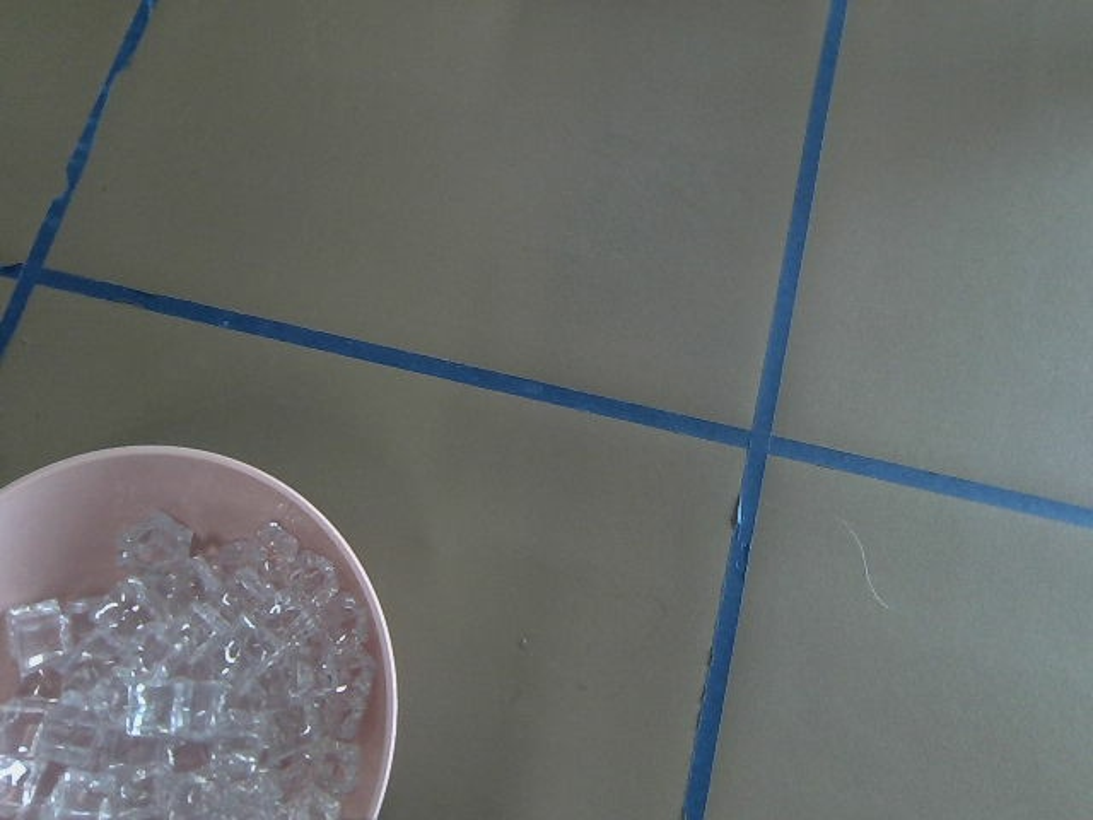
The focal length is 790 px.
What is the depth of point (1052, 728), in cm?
37.6
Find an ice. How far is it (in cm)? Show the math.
Location: (40, 639)
Edges: (24, 606), (49, 660)
Size in pixels = sqrt((49 - 24)**2 + (660 - 606)**2) = 60 px
Real size ~ 2.6 cm
Depth = focal length * real size / size in pixels = 790 * 2.6 / 60 = 34.2 cm
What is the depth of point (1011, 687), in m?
0.380
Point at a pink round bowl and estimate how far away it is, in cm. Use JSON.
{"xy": [62, 513], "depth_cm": 32.8}
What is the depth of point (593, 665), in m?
0.382
